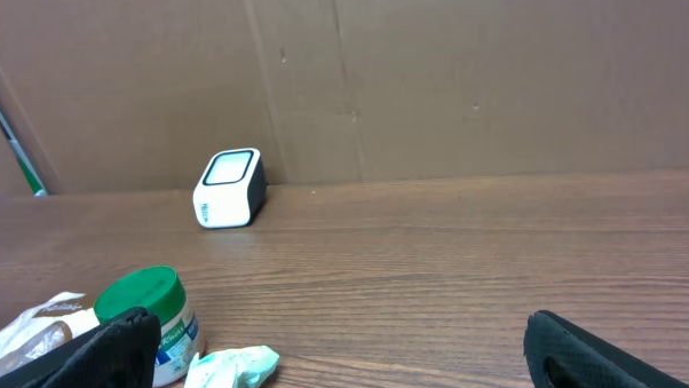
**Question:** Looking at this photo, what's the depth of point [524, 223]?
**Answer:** Somewhere near 0.464 m.

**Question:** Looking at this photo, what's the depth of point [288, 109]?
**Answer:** Somewhere near 0.649 m.

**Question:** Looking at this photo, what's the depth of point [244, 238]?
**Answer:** Somewhere near 0.543 m.

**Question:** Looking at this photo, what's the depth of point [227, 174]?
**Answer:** Somewhere near 0.591 m.

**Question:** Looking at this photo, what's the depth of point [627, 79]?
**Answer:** Somewhere near 0.496 m.

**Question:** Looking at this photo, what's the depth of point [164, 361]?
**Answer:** Somewhere near 0.311 m.

